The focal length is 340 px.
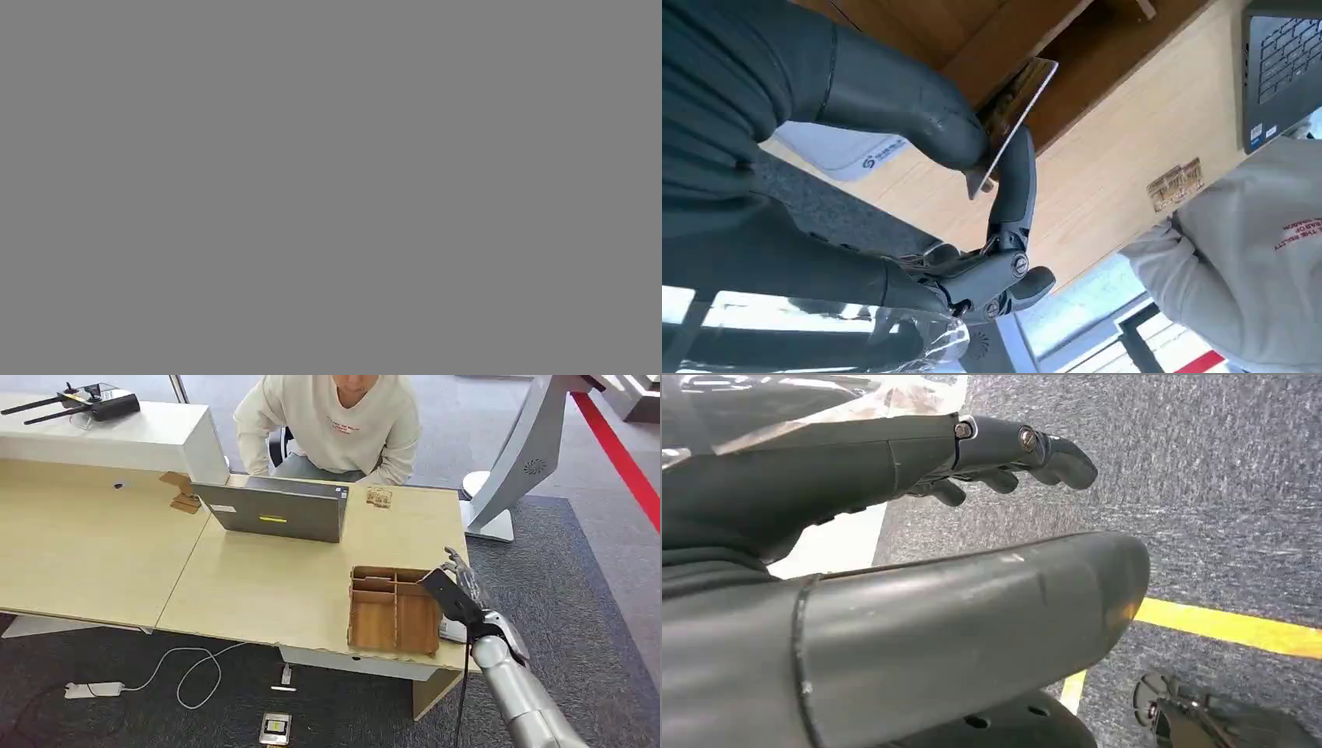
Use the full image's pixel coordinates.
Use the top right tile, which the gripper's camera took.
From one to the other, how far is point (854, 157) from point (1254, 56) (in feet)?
1.33

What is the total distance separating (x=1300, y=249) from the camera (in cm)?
61.9

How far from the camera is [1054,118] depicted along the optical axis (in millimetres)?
155

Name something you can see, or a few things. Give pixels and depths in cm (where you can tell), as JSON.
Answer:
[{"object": "card", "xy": [1013, 125]}, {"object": "white sensor", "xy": [837, 152], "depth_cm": 23.8}]

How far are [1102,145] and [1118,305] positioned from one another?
3.19 m

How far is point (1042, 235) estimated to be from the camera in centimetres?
46.0

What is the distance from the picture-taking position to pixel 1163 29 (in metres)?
0.14

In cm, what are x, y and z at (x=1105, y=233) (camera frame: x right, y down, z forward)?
(17.4, 6.9, 51.9)

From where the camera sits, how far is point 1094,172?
0.41m

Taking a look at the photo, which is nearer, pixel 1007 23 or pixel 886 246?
pixel 1007 23

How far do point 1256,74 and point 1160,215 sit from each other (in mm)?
244

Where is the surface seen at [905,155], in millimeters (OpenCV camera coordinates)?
(-76, -30, 295)

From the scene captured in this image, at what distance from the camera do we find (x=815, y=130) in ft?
0.73

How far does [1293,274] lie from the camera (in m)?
0.61

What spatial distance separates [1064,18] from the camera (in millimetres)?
131

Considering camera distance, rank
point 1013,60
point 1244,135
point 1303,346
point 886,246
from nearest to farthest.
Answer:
point 1013,60 < point 1244,135 < point 1303,346 < point 886,246

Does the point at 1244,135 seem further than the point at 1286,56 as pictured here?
Yes

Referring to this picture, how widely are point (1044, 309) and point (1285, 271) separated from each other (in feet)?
6.99
